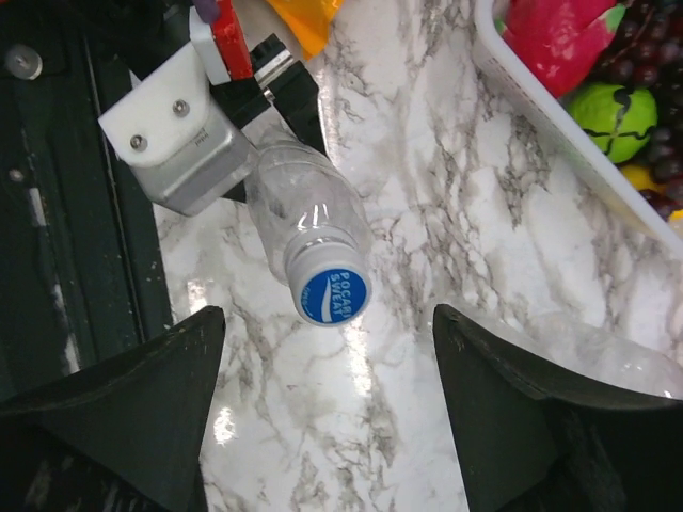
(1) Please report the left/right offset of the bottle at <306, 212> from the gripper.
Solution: 0.9cm to the left
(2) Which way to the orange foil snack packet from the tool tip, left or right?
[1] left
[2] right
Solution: [1]
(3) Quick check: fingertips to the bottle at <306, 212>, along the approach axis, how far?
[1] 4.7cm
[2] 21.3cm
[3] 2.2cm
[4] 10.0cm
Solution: [1]
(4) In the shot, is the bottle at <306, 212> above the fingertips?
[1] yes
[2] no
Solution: [1]
